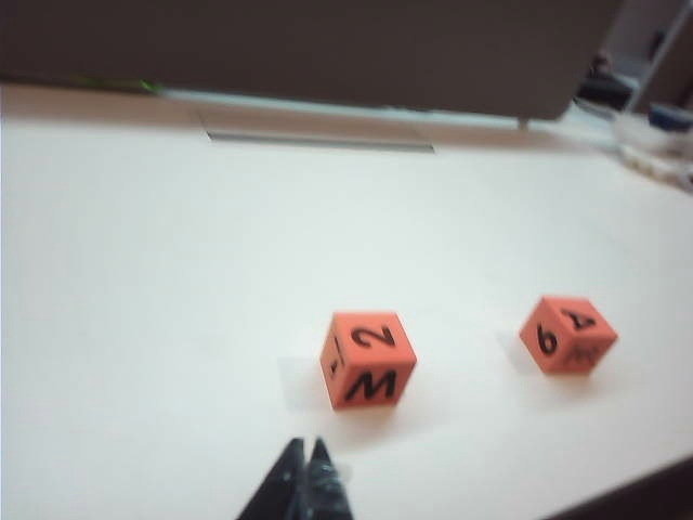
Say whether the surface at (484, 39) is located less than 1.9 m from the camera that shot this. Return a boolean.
true

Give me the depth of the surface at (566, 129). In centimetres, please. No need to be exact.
115 cm

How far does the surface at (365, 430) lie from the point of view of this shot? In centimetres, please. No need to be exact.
35 cm

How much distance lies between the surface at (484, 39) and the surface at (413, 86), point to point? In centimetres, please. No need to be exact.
15 cm

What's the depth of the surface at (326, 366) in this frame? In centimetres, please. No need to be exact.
37 cm

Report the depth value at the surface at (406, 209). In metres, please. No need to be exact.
0.63 m

